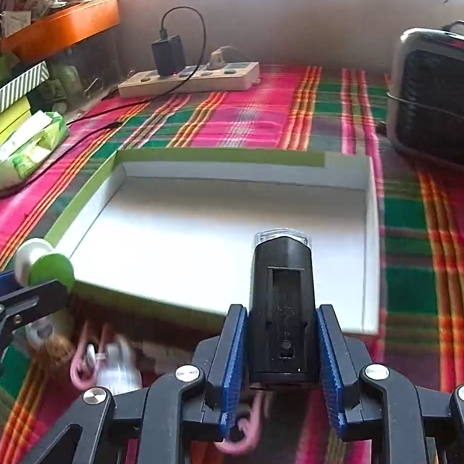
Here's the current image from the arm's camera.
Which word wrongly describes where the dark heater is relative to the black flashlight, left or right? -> left
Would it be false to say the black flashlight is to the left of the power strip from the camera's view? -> yes
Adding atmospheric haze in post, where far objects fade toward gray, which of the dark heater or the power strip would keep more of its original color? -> the dark heater
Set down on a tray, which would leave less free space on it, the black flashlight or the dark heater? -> the dark heater
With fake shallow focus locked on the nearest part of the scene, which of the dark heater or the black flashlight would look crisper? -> the black flashlight
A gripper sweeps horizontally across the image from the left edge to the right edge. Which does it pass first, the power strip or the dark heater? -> the power strip
